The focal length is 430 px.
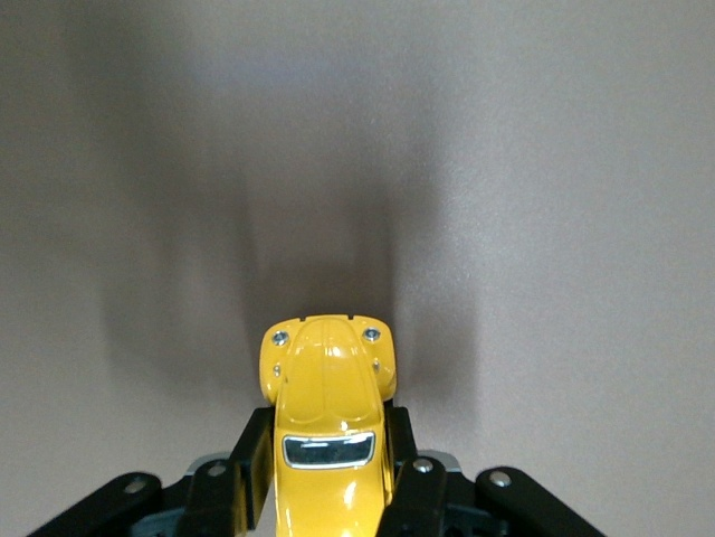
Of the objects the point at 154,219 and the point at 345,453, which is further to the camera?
the point at 154,219

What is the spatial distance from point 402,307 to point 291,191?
0.192 feet

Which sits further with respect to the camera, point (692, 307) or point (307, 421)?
point (692, 307)

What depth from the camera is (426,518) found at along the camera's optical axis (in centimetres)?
8.8

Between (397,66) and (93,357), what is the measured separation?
0.157 metres

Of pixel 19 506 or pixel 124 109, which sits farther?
pixel 19 506

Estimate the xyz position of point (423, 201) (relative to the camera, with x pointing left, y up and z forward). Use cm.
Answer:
(-2.3, 2.5, 15.5)

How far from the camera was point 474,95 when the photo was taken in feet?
0.492

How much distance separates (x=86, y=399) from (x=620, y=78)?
231 millimetres

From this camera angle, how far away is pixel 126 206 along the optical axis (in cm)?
15.7

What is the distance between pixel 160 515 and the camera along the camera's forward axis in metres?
0.104

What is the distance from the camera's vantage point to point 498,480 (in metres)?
0.107

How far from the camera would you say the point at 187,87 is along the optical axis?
0.151 meters

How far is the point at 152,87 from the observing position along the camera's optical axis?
15.1 centimetres

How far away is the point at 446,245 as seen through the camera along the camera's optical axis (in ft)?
0.518

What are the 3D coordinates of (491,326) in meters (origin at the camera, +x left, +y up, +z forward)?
(-0.049, -0.021, 0.163)

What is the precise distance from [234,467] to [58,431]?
0.341 ft
